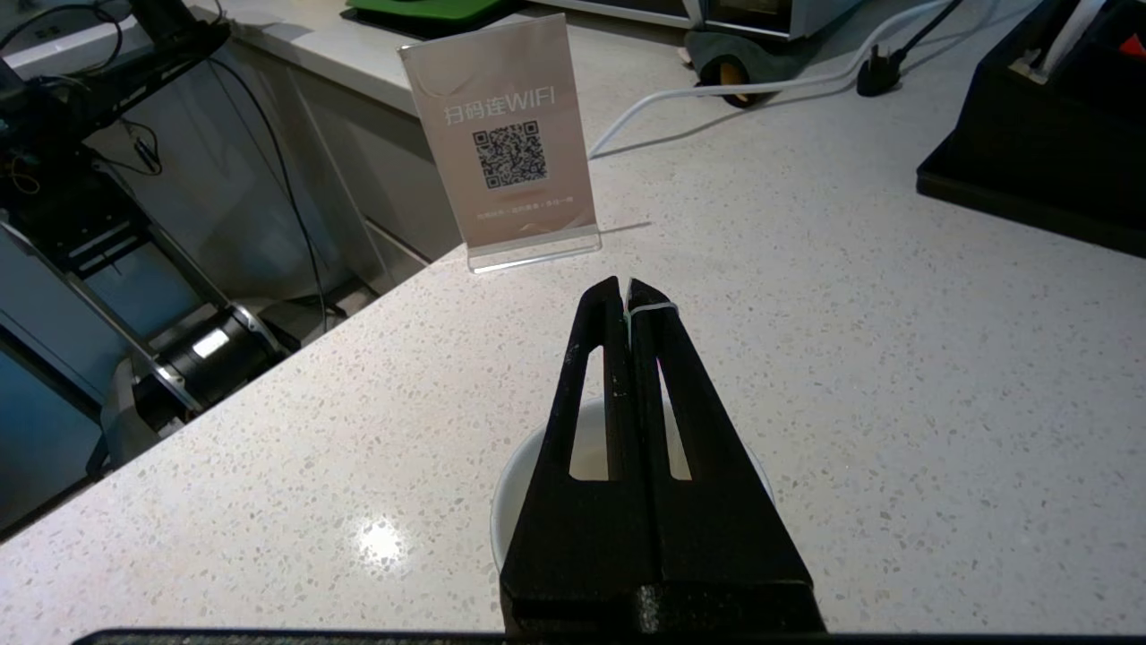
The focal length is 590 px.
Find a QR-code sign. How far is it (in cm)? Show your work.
Pixel: (511, 153)
Edge pixels: (479, 161), (542, 148)
Span in the image = sqrt((542 - 479)^2 + (161 - 148)^2) = 64 px
Actual span ≈ 4.1 cm
Distance from the camera = focal length * actual span / span in the image = 590 * 4.1 / 64 = 37.8 cm
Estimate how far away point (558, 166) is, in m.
0.38
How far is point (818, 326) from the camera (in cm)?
33.7
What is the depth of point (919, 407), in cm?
29.4
